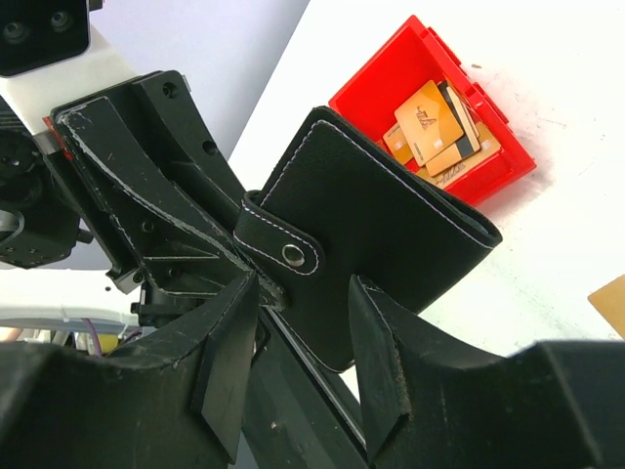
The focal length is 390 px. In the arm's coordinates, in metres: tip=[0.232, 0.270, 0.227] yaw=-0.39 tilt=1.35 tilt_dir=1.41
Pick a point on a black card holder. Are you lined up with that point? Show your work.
Black card holder: at (339, 210)
Where the gripper would land, going straight down: (309, 283)
Gap right in the picture ≈ 0.028 m
Gap up in the picture ≈ 0.017 m
Picture right, in the arm's axes = (cos(yaw), sin(yaw)) = (cos(-0.39), sin(-0.39)) = (0.925, -0.380)
Picture up, in the arm's axes = (-sin(yaw), cos(yaw)) = (0.380, 0.925)
Move = gap right * picture right + gap up * picture up = 0.028 * (0.925, -0.380) + 0.017 * (0.380, 0.925) = (0.032, 0.005) m
Goal = tip + move = (0.232, 0.270) + (0.032, 0.005) = (0.264, 0.275) m
Distance to move = sqrt(0.032^2 + 0.005^2) = 0.032 m
Lined up (within 0.02 m)? 0.032 >= 0.02, so no
